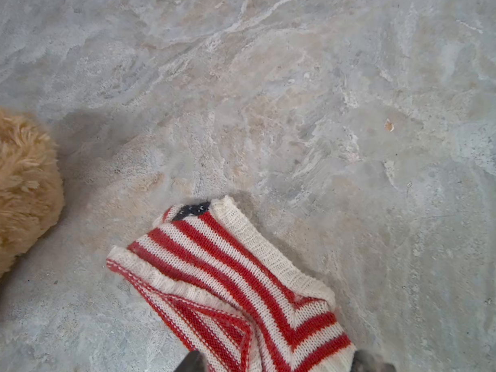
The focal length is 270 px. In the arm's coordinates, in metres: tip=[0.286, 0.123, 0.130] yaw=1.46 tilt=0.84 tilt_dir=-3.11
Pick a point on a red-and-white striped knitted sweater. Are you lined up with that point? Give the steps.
Red-and-white striped knitted sweater: at (226, 290)
Where the gripper would land if it went straight down: (293, 344)
Gap right in the image ≈ -0.052 m
Gap up in the image ≈ 0.035 m
Image right, in the arm's axes = (cos(yaw), sin(yaw)) = (cos(1.46), sin(1.46)) = (0.111, 0.994)
Image up, in the arm's axes = (-sin(yaw), cos(yaw)) = (-0.994, 0.111)
Move = gap right * image right + gap up * image up = -0.052 * (0.111, 0.994) + 0.035 * (-0.994, 0.111) = (-0.041, -0.048) m
Target = tip + move = (0.286, 0.123) + (-0.041, -0.048) = (0.245, 0.075) m
Distance to move = sqrt((-0.041)^2 + (-0.048)^2) = 0.063 m
Lined up (within 0.02 m)? 0.063 >= 0.02, so no
